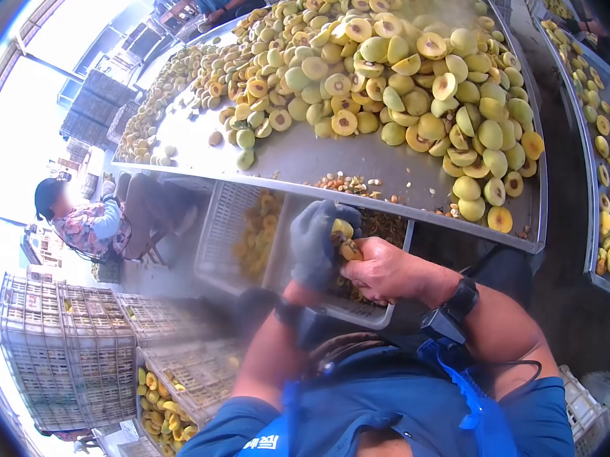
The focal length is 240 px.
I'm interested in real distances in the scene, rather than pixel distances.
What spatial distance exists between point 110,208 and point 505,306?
161.2 cm

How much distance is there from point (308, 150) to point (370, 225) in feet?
1.313

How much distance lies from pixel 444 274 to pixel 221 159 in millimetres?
766

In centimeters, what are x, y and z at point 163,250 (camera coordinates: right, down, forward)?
(-105.9, 15.9, 151.3)

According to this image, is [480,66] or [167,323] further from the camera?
[167,323]

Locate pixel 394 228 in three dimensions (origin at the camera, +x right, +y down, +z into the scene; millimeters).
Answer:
(318, -1, 792)

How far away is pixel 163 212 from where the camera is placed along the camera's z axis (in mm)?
1287

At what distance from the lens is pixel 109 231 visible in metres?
0.938

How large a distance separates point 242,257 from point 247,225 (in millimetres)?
140

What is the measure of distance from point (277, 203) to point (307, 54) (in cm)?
60.4

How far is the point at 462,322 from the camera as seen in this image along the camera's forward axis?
0.236 m

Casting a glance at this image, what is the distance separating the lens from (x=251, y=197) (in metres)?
1.059

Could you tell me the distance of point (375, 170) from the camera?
1.641 feet

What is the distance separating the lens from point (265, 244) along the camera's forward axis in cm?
93.8

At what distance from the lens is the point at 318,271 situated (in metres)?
0.323

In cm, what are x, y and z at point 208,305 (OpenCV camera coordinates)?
(-56.8, 44.3, 123.7)

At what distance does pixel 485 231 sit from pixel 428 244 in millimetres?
390

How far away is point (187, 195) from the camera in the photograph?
4.251ft

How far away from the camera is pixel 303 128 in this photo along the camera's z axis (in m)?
0.607
